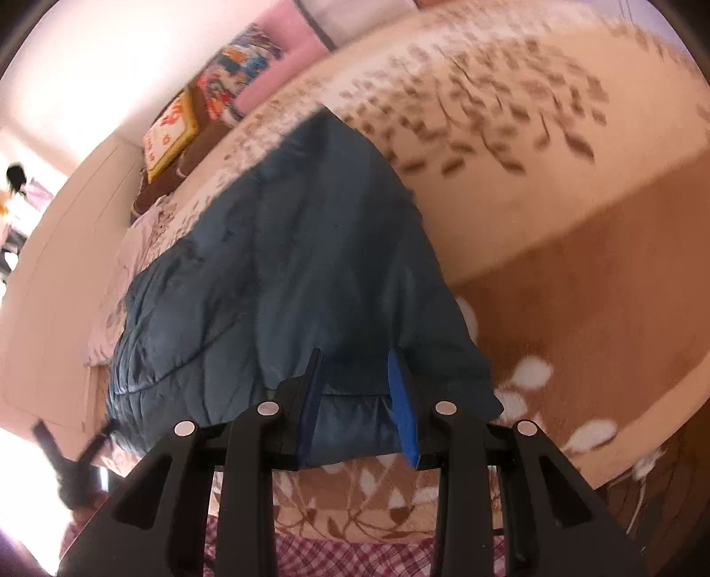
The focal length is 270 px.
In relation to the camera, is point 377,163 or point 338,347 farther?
point 377,163

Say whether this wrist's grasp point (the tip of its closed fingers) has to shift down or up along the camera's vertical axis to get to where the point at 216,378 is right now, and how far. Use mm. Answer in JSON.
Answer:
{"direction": "down", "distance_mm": 24}

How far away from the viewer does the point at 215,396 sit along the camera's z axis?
0.530 feet

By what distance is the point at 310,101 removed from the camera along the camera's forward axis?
1.529ft

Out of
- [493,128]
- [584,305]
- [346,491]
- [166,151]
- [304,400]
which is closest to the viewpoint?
[304,400]

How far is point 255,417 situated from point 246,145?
0.662 meters

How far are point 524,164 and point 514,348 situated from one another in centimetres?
14.9

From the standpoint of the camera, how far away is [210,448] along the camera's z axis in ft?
0.203

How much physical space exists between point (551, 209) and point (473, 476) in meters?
0.184

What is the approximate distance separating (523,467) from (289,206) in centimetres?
20.8

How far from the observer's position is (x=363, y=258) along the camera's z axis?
0.485 feet

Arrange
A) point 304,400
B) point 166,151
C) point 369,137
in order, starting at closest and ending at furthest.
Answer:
point 304,400
point 369,137
point 166,151

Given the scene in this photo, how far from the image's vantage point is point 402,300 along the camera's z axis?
0.135 m

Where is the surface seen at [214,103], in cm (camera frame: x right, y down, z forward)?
(-52.9, -72.2, 77.6)

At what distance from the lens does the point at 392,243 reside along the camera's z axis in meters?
0.150

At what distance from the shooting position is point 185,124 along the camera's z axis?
2.840 feet

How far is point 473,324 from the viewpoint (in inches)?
6.26

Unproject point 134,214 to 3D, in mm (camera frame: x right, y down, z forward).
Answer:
(-1032, -365, 960)

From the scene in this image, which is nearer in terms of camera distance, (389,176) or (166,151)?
(389,176)

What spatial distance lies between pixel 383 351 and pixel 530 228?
132mm

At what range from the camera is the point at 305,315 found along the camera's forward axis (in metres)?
0.147

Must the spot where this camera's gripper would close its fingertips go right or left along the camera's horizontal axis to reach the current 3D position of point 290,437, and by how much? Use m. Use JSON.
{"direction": "left", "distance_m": 0.018}

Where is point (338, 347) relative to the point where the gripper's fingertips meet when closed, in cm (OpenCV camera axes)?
(-0.8, -0.8, 0.6)

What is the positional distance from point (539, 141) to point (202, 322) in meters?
0.318

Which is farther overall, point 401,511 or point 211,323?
point 211,323

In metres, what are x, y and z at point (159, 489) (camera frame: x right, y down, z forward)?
(-0.050, 0.051, 0.043)

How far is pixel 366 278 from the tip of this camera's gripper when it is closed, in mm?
46
